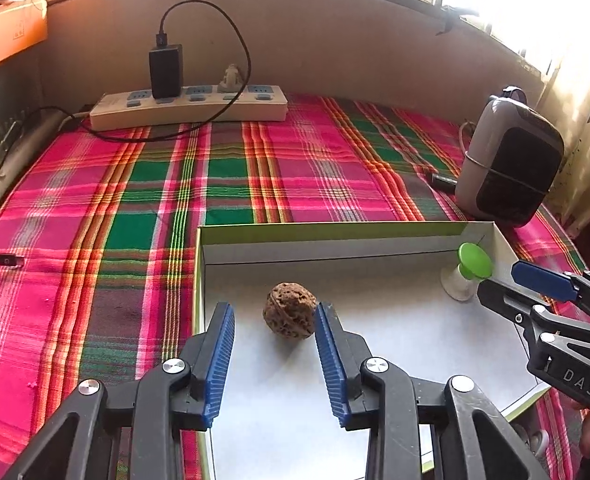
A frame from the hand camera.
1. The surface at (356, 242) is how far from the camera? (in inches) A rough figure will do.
8 in
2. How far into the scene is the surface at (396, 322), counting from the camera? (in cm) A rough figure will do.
18 cm
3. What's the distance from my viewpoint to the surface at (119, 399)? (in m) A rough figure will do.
0.06 m
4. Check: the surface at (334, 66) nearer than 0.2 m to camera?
No
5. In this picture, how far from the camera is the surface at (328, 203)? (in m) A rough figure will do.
0.25 m
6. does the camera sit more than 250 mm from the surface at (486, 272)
No
